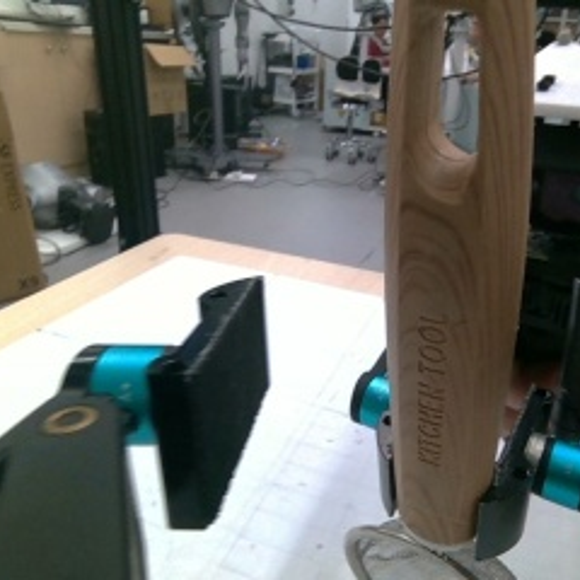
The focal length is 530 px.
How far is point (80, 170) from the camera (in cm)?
303.7
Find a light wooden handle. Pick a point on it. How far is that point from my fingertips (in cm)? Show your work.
Where the fingertips would meet: pixel (412, 324), depth ≈ 11.4 cm
Light wooden handle: pixel (457, 194), depth ≈ 7.7 cm
Ahead = object depth - fingertip depth = 7.7 - 11.4 = -3.7 cm
Right of the fingertips ≈ 0.4 cm
Down from the fingertips ≈ -2.1 cm
Straight-line distance = √(ahead² + right² + down²) = √((-3.7)² + 0.4² + (-2.1)²) = 4.3 cm
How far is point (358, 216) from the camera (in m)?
2.89
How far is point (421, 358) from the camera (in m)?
0.09
